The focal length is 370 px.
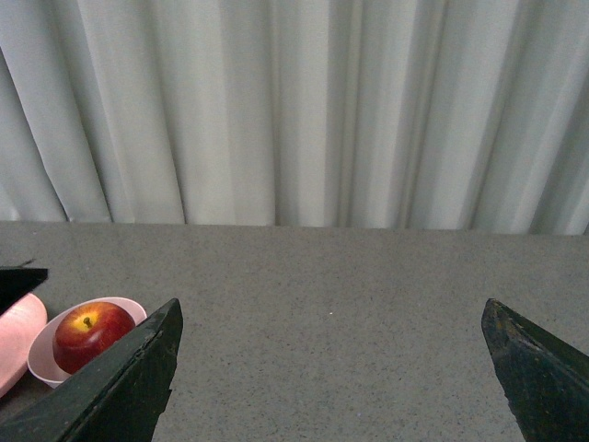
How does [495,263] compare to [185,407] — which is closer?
[185,407]

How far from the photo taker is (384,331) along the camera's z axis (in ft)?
1.556

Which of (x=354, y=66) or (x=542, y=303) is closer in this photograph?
(x=542, y=303)

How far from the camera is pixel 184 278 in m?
0.570

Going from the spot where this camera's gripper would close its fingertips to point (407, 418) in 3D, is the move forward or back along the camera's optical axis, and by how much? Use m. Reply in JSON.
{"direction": "forward", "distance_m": 0.273}

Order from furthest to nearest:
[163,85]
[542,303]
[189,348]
[163,85] > [542,303] > [189,348]

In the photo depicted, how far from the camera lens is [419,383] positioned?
409 millimetres

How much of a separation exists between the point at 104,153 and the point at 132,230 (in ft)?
0.492

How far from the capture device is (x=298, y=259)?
0.617 m

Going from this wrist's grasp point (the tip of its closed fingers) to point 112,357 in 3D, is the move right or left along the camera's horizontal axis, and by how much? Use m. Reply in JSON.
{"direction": "left", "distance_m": 0.045}

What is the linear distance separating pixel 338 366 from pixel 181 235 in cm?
39.2

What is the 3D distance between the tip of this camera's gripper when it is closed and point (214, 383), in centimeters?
35.9

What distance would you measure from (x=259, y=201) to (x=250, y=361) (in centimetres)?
33.0

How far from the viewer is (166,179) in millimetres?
659

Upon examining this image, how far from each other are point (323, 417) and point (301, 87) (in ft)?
1.528

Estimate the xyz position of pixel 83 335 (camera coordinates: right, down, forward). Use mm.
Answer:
(-212, 110, 364)

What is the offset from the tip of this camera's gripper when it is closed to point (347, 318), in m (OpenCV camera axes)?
(0.063, 0.103, 0.395)

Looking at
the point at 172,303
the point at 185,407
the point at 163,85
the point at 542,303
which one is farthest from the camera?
the point at 163,85

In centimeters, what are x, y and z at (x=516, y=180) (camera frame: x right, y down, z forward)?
(40.8, -8.2, 66.9)

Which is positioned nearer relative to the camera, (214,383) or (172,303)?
(172,303)

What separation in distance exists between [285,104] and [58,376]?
491 millimetres

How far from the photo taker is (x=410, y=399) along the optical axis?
1.288 ft

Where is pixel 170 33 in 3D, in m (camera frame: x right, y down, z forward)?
(-0.187, -0.289, 0.548)

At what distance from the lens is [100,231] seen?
0.696m

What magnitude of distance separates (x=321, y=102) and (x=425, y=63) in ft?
0.590

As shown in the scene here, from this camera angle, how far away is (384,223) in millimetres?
716

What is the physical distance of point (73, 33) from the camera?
0.550 m
